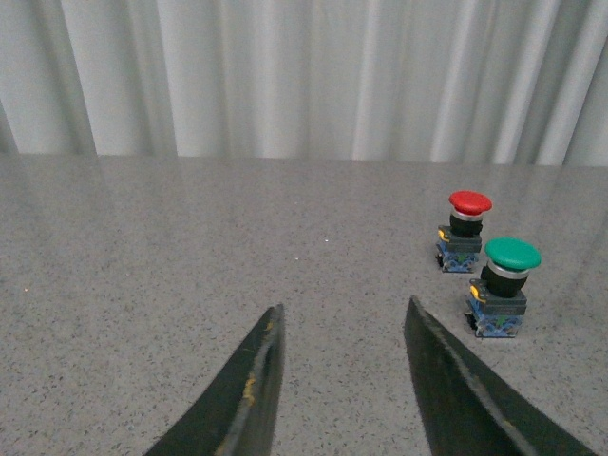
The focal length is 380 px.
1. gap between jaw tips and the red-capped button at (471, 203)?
~11.4 in
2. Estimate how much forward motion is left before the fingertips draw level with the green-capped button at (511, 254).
~5.8 in
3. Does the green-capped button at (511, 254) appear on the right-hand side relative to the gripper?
yes
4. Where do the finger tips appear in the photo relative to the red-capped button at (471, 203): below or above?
below
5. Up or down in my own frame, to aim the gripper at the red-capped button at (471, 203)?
down
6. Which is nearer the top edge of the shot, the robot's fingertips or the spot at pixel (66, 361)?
the robot's fingertips
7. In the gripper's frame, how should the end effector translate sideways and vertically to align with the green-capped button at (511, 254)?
right by 5.5 in, down by 3.1 in
